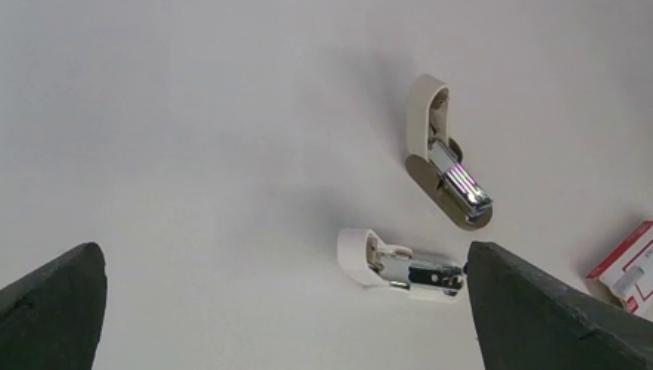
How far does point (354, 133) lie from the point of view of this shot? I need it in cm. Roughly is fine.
It's about 42 cm away.

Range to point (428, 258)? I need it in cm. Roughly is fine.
It's about 40 cm away.

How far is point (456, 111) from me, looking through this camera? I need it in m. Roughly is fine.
About 0.44 m.

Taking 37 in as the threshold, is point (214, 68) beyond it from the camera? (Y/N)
N

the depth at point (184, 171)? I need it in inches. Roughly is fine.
Around 15 in.

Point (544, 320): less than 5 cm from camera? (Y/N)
N

